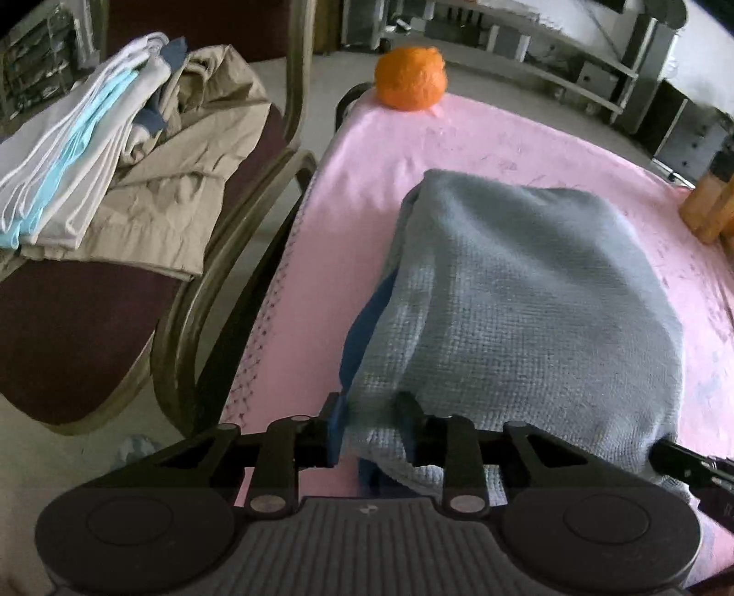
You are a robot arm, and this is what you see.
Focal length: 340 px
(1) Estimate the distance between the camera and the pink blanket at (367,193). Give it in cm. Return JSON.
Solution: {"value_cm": 28.9}
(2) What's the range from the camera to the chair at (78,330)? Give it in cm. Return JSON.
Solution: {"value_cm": 14.1}
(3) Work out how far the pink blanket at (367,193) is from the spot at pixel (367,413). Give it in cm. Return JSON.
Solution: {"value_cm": 21.8}
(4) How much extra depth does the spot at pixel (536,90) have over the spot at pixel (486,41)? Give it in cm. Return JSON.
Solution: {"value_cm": 26.7}
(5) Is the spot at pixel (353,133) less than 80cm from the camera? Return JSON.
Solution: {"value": true}
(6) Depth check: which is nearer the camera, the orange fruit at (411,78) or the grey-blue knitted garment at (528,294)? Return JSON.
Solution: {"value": "grey-blue knitted garment"}
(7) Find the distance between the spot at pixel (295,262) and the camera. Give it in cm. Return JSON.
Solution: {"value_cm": 24.0}
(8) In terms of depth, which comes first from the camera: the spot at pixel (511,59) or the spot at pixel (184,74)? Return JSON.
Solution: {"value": "spot at pixel (184,74)"}
